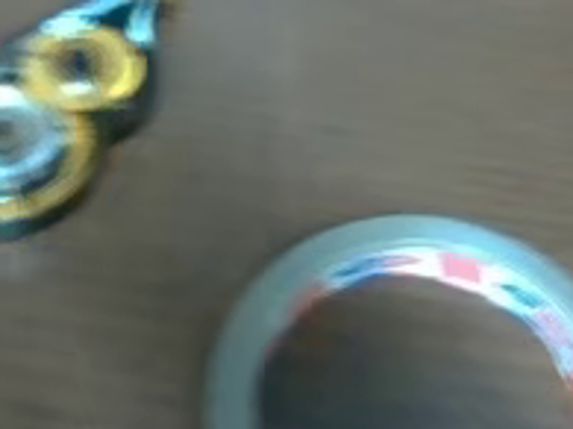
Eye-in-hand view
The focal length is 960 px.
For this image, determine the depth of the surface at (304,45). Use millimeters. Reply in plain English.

The surface at (304,45) has a depth from the camera of 264 millimeters.

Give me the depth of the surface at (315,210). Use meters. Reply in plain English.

From the lens, the surface at (315,210) is about 0.235 meters away.

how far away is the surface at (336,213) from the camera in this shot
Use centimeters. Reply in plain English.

The surface at (336,213) sits 23.6 centimeters from the camera.

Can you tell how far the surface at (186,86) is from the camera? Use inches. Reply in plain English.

The range from the camera to the surface at (186,86) is 9.9 inches.

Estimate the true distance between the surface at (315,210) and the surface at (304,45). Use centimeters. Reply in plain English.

A straight line from the surface at (315,210) to the surface at (304,45) would be 5.4 centimeters long.

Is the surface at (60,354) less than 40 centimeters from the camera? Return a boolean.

true

